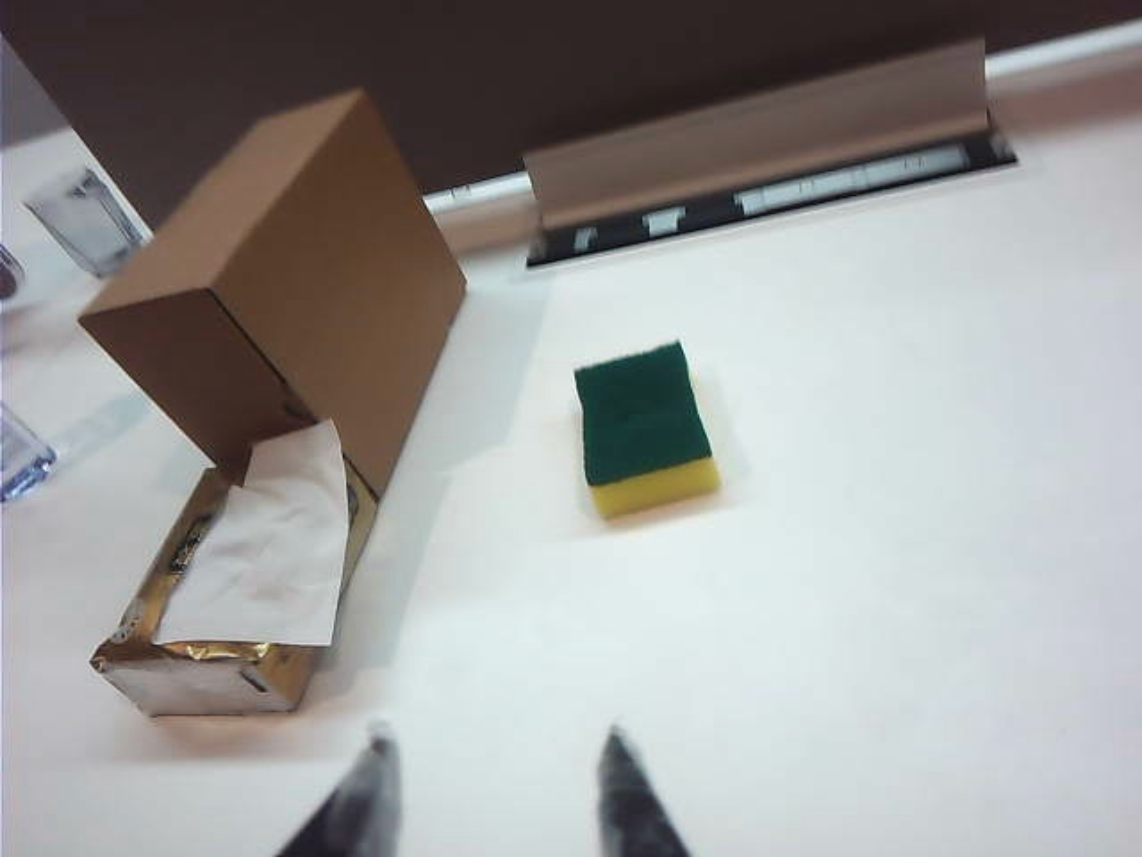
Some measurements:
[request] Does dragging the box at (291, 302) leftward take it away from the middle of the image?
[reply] Yes
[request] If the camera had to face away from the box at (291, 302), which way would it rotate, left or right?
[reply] Right
